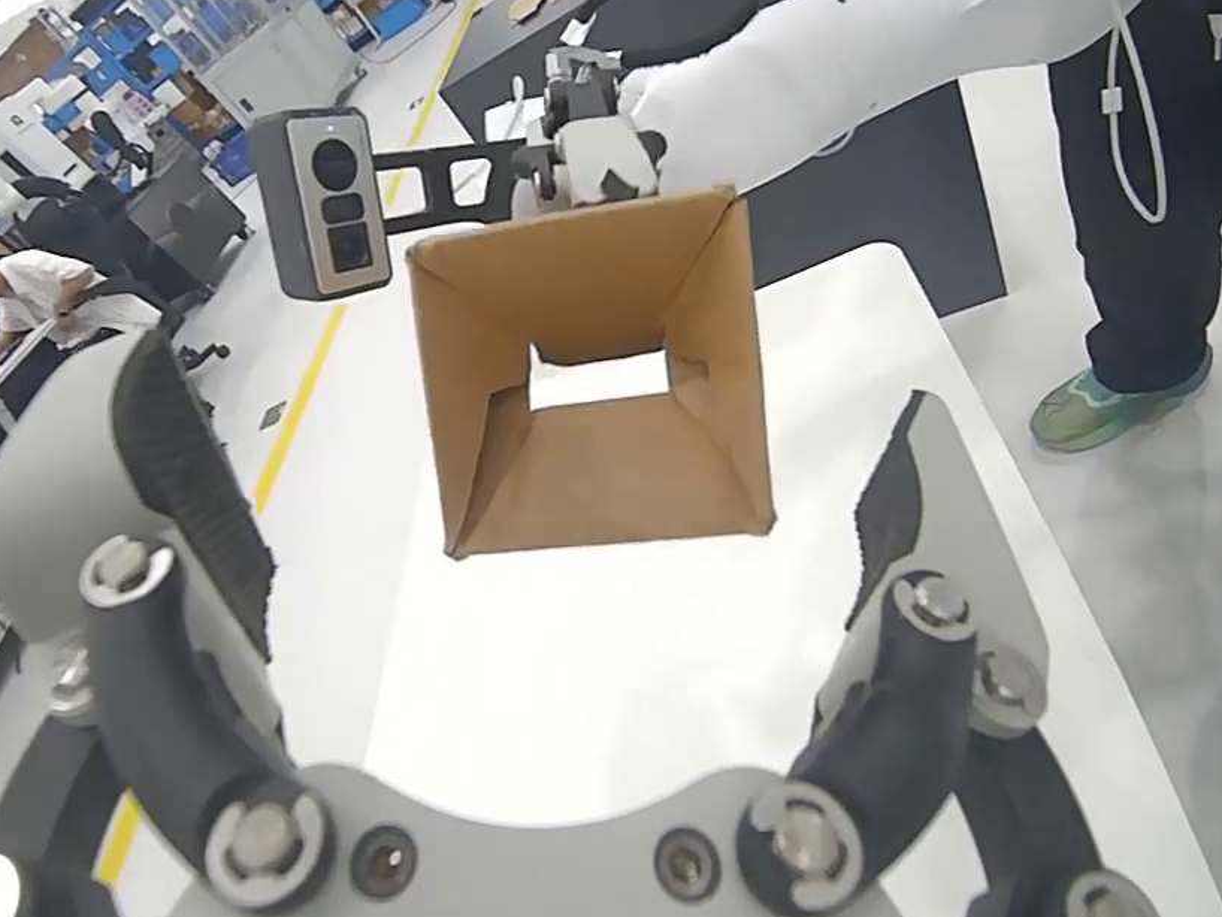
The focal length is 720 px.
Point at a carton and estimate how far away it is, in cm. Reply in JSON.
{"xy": [595, 475], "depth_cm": 18.2}
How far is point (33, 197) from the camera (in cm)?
352.8
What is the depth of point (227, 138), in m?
5.31
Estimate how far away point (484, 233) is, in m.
0.16
